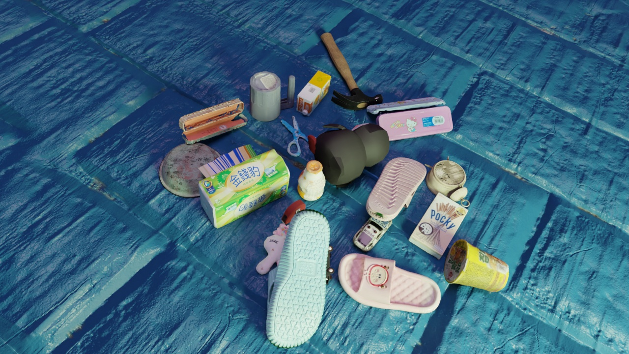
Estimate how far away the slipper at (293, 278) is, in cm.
91.2
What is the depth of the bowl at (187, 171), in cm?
107.1
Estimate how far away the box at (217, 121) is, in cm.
112.1
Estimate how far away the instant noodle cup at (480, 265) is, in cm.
96.6
